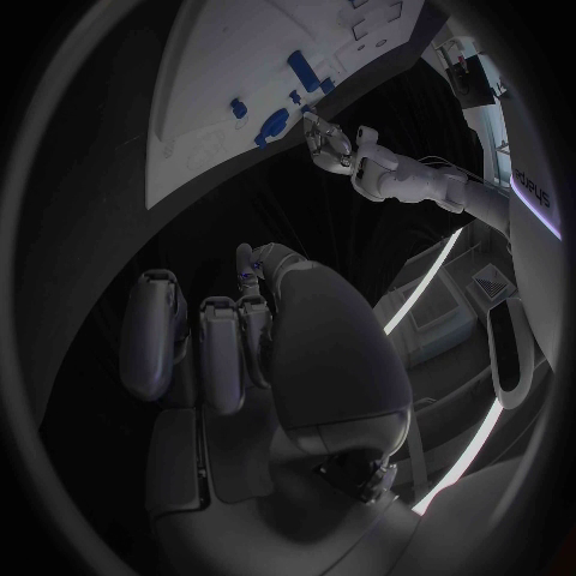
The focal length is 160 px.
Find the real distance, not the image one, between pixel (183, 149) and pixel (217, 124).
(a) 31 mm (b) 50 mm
(b)
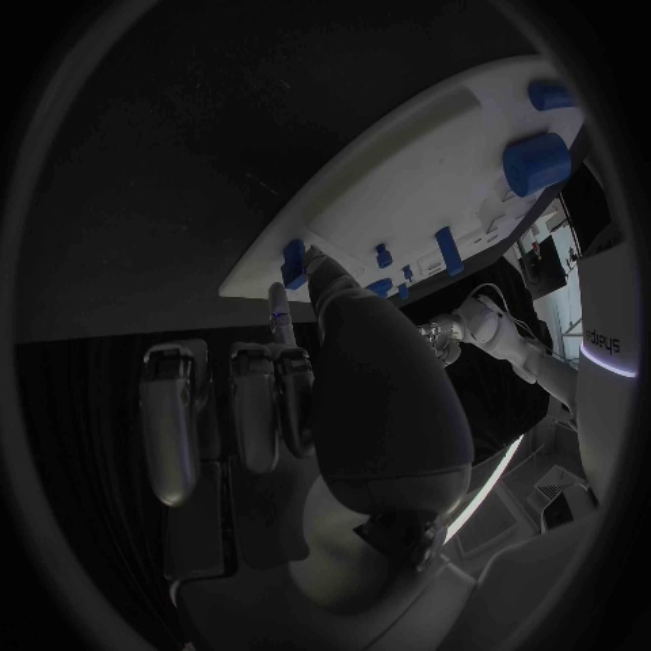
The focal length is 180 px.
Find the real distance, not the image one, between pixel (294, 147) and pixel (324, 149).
17 mm
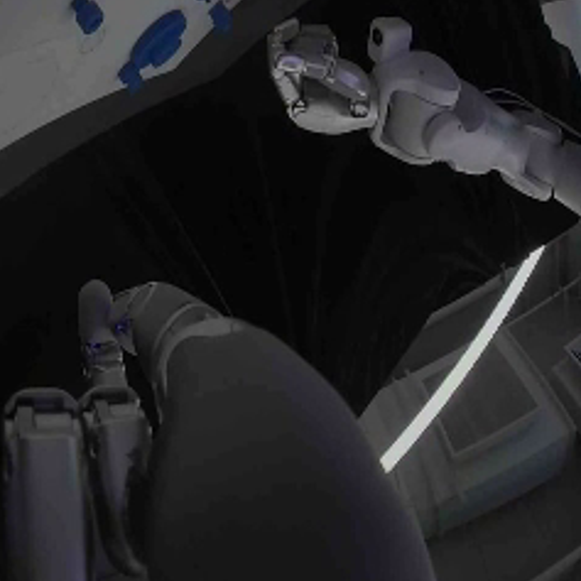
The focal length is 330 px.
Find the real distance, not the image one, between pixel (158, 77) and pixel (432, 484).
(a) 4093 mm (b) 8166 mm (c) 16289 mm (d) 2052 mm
(d)
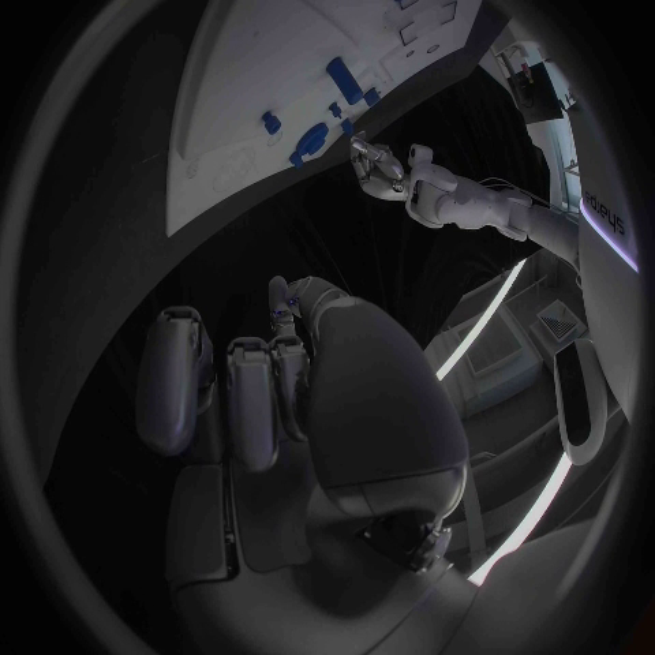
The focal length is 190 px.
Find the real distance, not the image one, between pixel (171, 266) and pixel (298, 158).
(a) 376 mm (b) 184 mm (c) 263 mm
(c)
